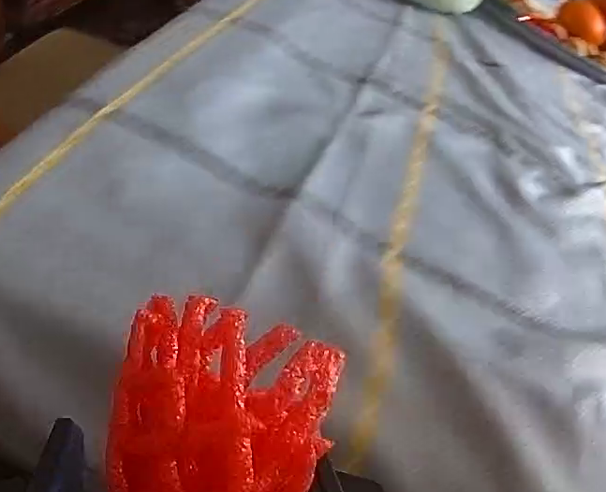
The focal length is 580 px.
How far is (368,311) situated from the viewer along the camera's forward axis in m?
0.221

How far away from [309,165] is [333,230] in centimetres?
5.1

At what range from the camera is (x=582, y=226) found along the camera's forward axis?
0.350 meters

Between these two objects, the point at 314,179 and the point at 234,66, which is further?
the point at 234,66

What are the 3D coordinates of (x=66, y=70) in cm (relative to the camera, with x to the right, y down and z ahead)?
(-33.7, -26.6, 77.4)

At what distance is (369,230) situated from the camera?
0.275 metres

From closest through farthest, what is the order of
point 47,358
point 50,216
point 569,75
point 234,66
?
point 47,358 → point 50,216 → point 234,66 → point 569,75

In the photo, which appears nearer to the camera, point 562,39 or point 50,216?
point 50,216

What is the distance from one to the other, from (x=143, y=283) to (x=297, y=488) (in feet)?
0.406

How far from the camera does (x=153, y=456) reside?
8.4 centimetres

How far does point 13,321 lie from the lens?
178mm

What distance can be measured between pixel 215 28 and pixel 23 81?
48.7 cm

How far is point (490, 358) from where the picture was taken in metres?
0.228

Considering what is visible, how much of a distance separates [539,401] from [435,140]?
195 mm

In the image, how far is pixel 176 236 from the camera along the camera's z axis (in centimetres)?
22.0

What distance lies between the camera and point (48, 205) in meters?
0.210

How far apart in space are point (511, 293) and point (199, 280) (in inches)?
6.30

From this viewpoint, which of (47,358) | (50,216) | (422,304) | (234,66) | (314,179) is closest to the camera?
(47,358)

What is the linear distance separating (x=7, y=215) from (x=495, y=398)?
0.198 m

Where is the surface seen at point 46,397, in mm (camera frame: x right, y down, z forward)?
(-85, 51, 174)

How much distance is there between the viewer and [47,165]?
225 millimetres

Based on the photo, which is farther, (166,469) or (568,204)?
(568,204)

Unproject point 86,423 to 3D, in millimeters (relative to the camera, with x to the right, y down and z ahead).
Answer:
(-70, 59, 174)
